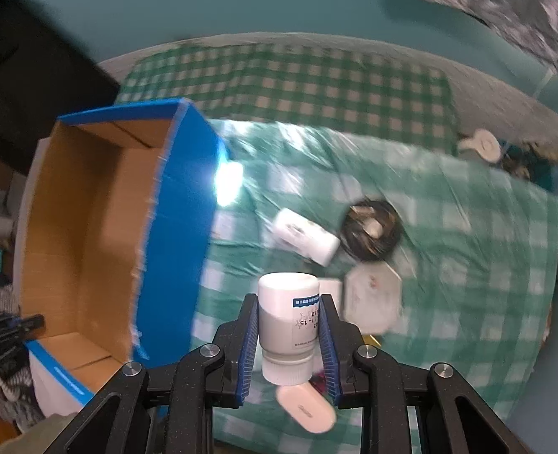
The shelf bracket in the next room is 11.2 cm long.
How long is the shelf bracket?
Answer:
11.2 cm
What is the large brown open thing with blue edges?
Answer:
Box
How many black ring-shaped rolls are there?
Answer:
There is one black ring-shaped roll.
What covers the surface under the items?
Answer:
Tablecloth
Which is nearer in depth, the worktop seen at column 486, row 268 or the box seen at column 88, row 235?
Answer:
the worktop
